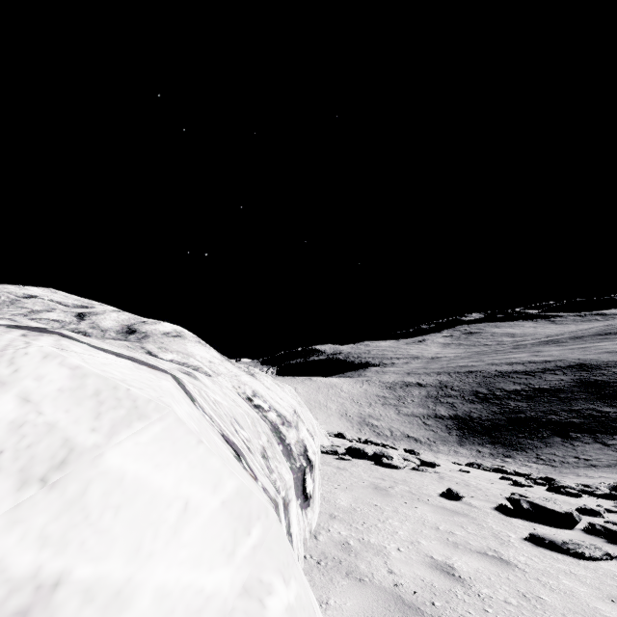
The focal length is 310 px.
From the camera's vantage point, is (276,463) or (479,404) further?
(479,404)

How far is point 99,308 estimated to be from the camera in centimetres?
696

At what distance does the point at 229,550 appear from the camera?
104cm

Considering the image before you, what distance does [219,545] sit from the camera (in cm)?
104

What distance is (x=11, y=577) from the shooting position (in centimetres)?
75

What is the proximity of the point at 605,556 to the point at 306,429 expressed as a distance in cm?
501

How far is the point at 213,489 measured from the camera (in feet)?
3.84

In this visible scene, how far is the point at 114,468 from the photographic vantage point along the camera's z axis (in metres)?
1.05

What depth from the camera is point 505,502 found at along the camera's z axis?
8.02m

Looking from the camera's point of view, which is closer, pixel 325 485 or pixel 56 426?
pixel 56 426

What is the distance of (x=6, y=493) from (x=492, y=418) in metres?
78.5

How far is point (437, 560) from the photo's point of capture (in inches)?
162

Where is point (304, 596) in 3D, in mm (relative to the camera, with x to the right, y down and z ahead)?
(-16, 1086, 1164)

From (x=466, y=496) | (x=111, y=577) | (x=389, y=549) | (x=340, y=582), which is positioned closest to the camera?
(x=111, y=577)

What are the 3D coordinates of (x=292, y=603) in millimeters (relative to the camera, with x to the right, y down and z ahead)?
(-55, 1028, 1073)

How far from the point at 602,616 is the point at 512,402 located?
81879mm

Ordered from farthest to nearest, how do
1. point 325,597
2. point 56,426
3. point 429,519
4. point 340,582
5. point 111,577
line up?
point 429,519 > point 340,582 > point 325,597 > point 56,426 > point 111,577

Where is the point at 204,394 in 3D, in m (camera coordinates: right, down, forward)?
(-0.83, 0.69, 2.47)

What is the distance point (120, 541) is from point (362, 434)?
219ft

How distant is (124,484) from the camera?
1.02m

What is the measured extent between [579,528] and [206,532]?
8888 mm

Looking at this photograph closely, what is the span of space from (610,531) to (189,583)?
8796mm

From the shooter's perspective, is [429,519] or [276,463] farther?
[429,519]
